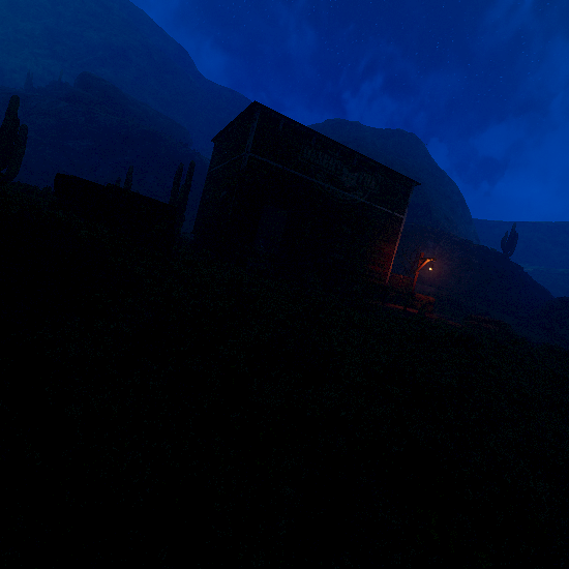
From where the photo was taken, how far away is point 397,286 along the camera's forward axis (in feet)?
65.4

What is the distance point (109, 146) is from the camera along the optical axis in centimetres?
3928

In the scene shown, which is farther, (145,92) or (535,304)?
(145,92)

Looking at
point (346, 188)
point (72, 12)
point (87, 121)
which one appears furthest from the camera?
point (72, 12)

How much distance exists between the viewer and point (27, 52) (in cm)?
6420

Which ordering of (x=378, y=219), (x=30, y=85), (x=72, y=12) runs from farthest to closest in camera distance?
(x=72, y=12) → (x=30, y=85) → (x=378, y=219)

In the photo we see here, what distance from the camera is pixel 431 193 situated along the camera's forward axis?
48.3m

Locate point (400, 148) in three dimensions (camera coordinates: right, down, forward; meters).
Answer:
(21.95, -25.58, 60.25)

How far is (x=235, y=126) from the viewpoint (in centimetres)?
1697

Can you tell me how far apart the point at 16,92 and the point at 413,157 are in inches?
2347

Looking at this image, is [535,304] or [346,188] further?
[535,304]

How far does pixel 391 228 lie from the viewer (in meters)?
18.8

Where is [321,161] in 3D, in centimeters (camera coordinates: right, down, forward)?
(187, -612, 1617)

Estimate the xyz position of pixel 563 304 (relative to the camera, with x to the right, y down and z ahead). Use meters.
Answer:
(24.13, 1.69, 27.52)

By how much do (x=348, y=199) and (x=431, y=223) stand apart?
30628mm

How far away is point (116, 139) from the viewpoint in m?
40.1

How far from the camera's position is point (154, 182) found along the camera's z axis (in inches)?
1550

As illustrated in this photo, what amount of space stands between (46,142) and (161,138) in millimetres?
12466

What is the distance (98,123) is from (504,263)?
49331mm

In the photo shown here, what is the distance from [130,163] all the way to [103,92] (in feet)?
57.3

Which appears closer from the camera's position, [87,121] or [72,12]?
[87,121]

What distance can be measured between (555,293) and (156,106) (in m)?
90.6

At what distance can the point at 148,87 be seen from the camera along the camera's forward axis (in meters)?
79.5
